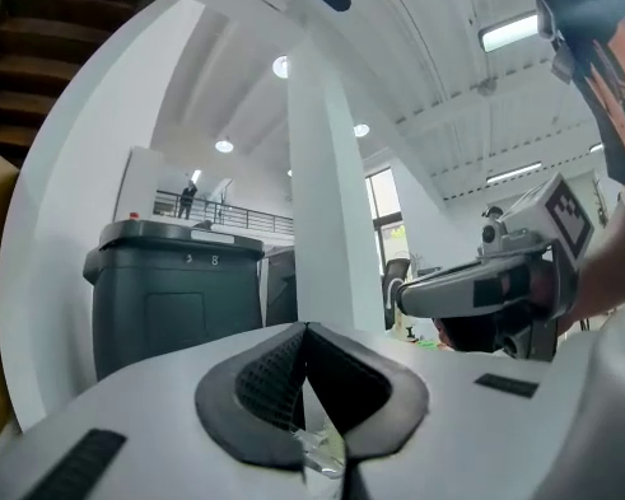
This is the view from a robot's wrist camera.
In this image, the depth of the spot at (229, 319) is roughly 56.4 centimeters.
Looking at the spot at (410, 243) and the dark grey bin seen at (169, 299), what sits nearer the lens is the dark grey bin seen at (169, 299).
As the crow flies, the dark grey bin seen at (169, 299) to the spot at (365, 101) is 207.5 centimeters.
